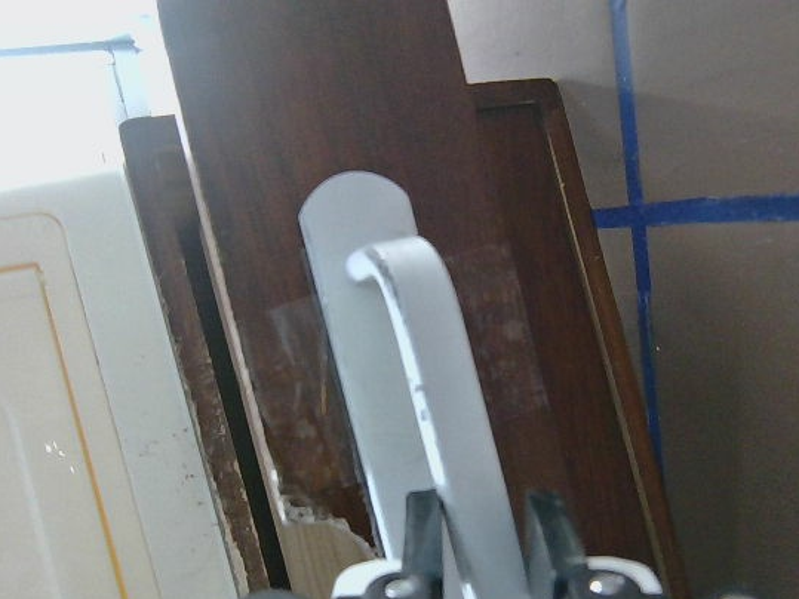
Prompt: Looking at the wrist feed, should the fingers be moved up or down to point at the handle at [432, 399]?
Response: Up.

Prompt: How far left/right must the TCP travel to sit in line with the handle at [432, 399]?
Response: Left by 0.012 metres.

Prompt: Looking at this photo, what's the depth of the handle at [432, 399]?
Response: Roughly 0.139 metres.

